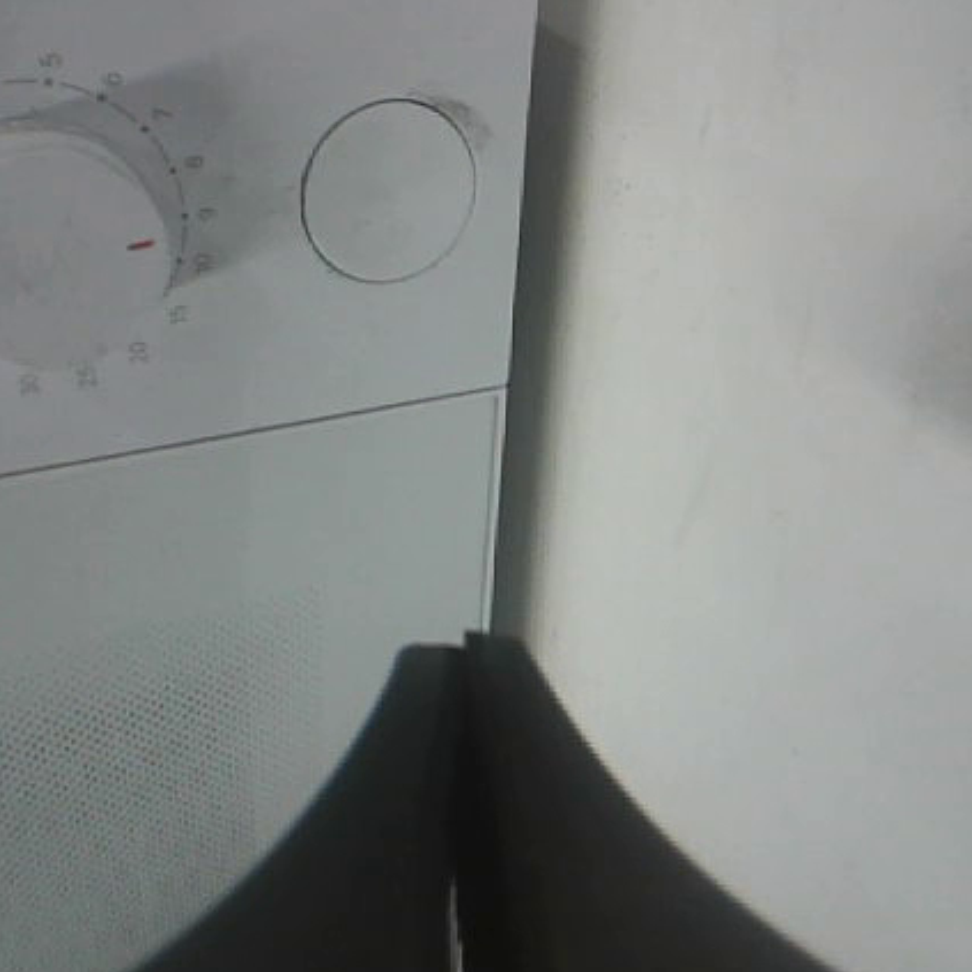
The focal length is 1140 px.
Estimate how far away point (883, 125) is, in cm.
16.7
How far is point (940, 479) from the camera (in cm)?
16.5
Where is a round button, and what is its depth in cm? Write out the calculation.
Position in the image: (394, 173)
Edge pixels: (389, 102), (389, 281)
Span in the image = 281 - 102 = 179 px
Real span ≈ 3.5 cm
Distance from the camera = focal length × real span / span in the image = 1140 × 3.5 / 179 = 22.3 cm
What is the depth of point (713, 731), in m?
0.23
